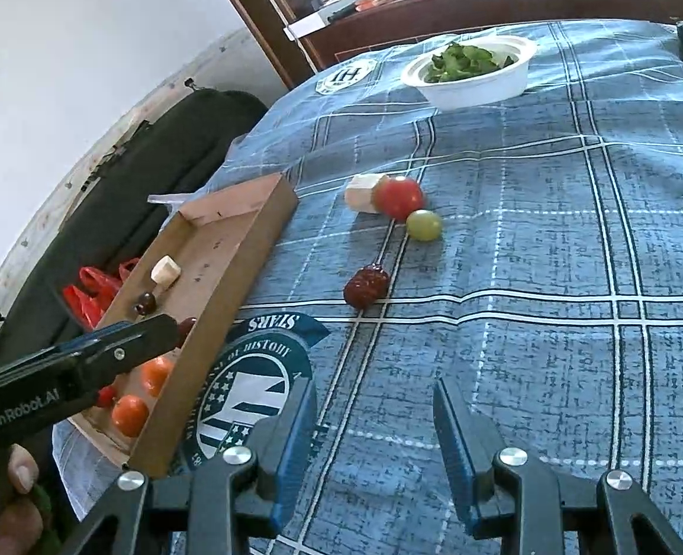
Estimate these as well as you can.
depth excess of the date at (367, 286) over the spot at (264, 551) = 7.2cm
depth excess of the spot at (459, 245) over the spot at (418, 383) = 4.6cm
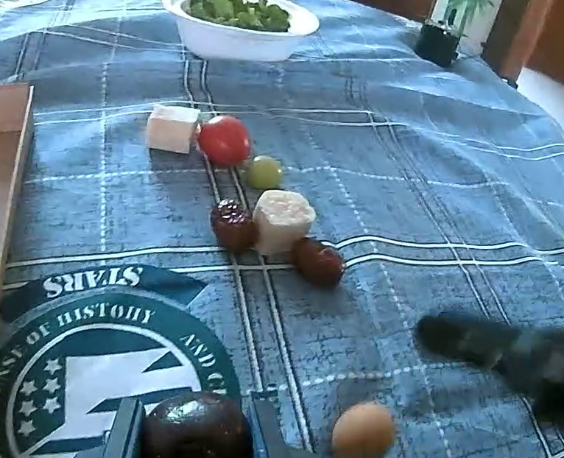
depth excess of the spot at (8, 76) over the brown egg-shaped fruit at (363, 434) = 16.3cm
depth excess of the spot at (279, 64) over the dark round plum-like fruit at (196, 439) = 31.0cm
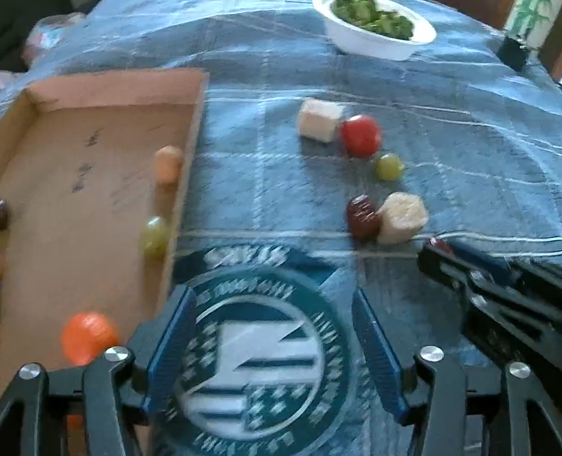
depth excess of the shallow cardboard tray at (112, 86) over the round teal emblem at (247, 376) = 8.0cm
